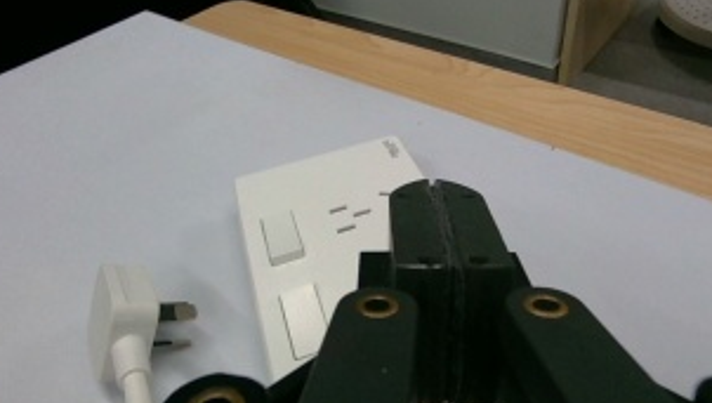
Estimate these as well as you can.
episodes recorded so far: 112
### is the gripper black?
yes, it's black

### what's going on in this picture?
a black gripper reaches over a white double wall socket, with a white plug lying next to it on a pale surface.

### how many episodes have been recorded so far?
112 episodes

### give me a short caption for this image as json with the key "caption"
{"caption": "black gripper above a white socket panel and a white plug"}

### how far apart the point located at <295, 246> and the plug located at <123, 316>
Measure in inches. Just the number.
2.6

